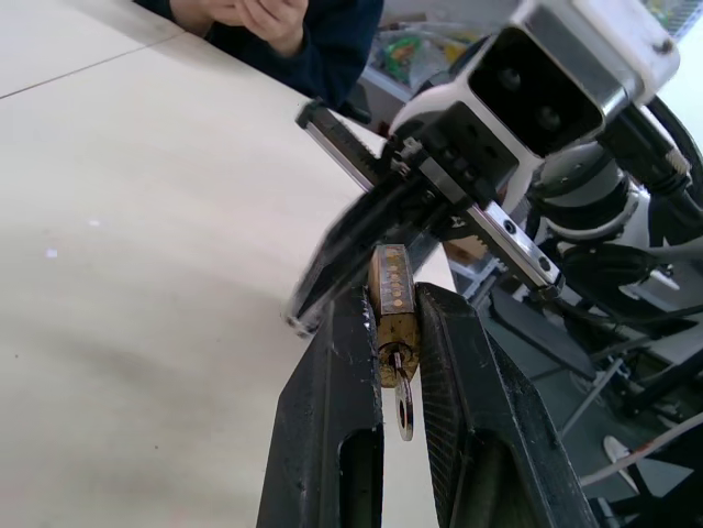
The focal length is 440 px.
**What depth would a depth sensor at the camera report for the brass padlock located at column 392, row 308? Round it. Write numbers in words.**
nine centimetres

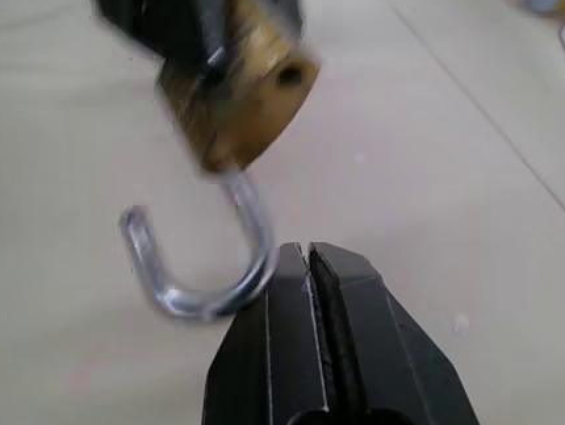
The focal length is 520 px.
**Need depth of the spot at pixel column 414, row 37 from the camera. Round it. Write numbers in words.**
thirty-five centimetres

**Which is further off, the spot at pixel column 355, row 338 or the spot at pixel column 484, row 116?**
the spot at pixel column 484, row 116

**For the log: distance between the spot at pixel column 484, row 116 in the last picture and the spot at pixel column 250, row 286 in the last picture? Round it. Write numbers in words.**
twenty-eight centimetres

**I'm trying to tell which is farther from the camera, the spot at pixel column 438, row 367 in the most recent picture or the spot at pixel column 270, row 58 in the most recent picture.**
the spot at pixel column 270, row 58 in the most recent picture

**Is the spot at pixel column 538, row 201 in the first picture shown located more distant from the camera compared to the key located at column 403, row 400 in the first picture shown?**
yes

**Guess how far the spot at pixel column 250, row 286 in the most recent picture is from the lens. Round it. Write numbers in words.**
eight centimetres

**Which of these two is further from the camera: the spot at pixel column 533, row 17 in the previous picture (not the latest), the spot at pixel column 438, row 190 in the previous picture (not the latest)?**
the spot at pixel column 438, row 190 in the previous picture (not the latest)

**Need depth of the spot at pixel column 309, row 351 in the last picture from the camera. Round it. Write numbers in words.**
seven centimetres

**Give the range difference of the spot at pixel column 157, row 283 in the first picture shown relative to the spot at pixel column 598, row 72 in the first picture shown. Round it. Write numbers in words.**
ten centimetres

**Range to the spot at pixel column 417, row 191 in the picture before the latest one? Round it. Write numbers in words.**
fifteen centimetres

